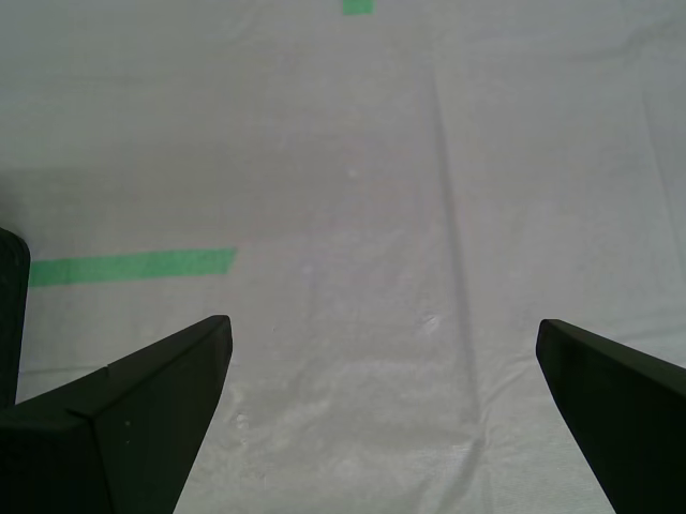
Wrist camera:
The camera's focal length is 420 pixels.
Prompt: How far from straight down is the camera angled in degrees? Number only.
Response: 12

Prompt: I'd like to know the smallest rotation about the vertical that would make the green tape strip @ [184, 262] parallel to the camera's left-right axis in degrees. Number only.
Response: 5

